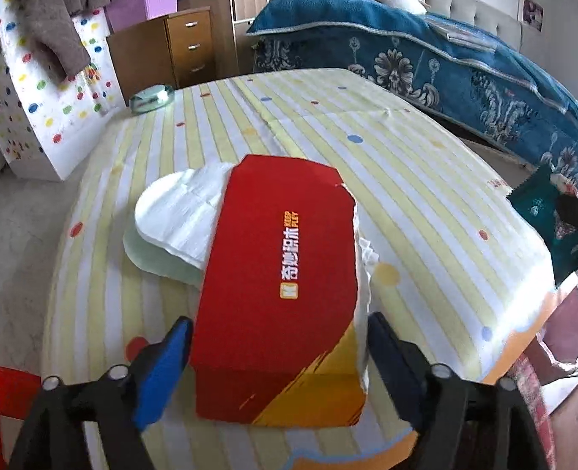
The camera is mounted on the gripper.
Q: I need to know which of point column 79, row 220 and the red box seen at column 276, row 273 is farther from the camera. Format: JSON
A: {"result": "point column 79, row 220"}
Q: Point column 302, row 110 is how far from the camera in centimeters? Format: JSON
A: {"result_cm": 26.8}
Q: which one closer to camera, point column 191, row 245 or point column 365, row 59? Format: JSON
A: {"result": "point column 191, row 245"}
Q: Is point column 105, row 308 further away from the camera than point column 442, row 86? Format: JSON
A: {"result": false}
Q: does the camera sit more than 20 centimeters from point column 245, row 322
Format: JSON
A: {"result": false}
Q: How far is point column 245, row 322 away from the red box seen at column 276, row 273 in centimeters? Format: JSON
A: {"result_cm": 2.7}
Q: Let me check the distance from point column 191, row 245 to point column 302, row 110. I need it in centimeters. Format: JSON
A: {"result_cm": 21.2}
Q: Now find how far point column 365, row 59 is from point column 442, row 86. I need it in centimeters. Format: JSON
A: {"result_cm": 18.6}
